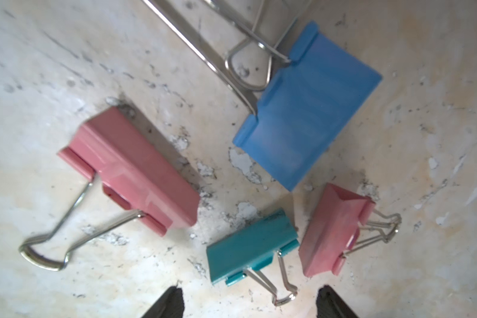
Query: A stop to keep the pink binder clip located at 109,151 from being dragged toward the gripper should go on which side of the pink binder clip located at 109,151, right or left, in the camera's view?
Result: right
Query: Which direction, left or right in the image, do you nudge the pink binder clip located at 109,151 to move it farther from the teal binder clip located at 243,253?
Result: left
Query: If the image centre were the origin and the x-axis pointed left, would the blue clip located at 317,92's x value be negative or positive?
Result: negative
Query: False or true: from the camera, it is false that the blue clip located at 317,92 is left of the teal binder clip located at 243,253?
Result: true
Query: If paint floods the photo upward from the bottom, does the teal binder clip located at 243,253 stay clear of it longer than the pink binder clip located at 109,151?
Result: no
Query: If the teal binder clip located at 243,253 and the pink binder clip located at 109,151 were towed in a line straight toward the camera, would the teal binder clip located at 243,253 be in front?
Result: no
